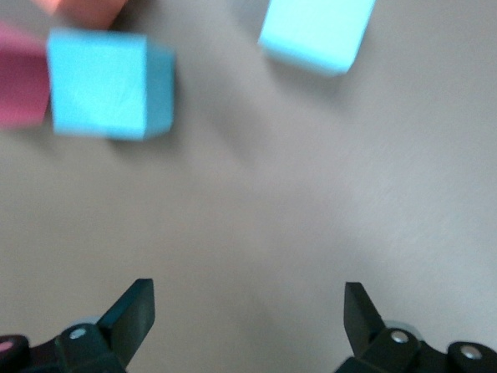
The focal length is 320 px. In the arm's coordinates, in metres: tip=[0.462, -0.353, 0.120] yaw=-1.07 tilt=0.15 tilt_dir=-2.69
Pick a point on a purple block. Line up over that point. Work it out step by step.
Purple block: at (25, 82)
Going straight down, the gripper lands at: (259, 212)
Offset right in the image ≈ -0.166 m
Offset up in the image ≈ 0.113 m
Image right, in the arm's axes = (cos(yaw), sin(yaw)) = (cos(-1.07), sin(-1.07)) = (0.480, -0.877)
Image up, in the arm's axes = (-sin(yaw), cos(yaw)) = (0.877, 0.480)
Move = offset right × image right + offset up × image up = -0.166 × (0.480, -0.877) + 0.113 × (0.877, 0.480) = (0.019, 0.200) m
Target = tip + move = (0.462, -0.353) + (0.019, 0.200) = (0.481, -0.153) m
Length of the move = √(0.019² + 0.200²) = 0.201 m
Lined up before moving (within 0.02 m)? 0.201 ≥ 0.02, so no
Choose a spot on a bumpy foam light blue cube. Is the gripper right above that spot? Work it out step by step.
Bumpy foam light blue cube: at (112, 79)
Going straight down, the gripper lands at: (259, 212)
Offset right in the image ≈ -0.087 m
Offset up in the image ≈ 0.112 m
Image right, in the arm's axes = (cos(yaw), sin(yaw)) = (cos(-1.07), sin(-1.07)) = (0.480, -0.877)
Image up, in the arm's axes = (-sin(yaw), cos(yaw)) = (0.877, 0.480)
Move = offset right × image right + offset up × image up = -0.087 × (0.480, -0.877) + 0.112 × (0.877, 0.480) = (0.056, 0.130) m
Target = tip + move = (0.462, -0.353) + (0.056, 0.130) = (0.518, -0.223) m
Length of the move = √(0.056² + 0.130²) = 0.142 m
Lined up (within 0.02 m)? 0.142 ≥ 0.02, so no
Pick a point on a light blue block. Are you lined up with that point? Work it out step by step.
Light blue block: at (320, 9)
Going straight down, the gripper lands at: (259, 212)
Offset right in the image ≈ 0.042 m
Offset up in the image ≈ 0.149 m
Image right, in the arm's axes = (cos(yaw), sin(yaw)) = (cos(-1.07), sin(-1.07)) = (0.480, -0.877)
Image up, in the arm's axes = (-sin(yaw), cos(yaw)) = (0.877, 0.480)
Move = offset right × image right + offset up × image up = 0.042 × (0.480, -0.877) + 0.149 × (0.877, 0.480) = (0.151, 0.035) m
Target = tip + move = (0.462, -0.353) + (0.151, 0.035) = (0.613, -0.318) m
Length of the move = √(0.151² + 0.035²) = 0.155 m
Lined up (within 0.02 m)? 0.155 ≥ 0.02, so no
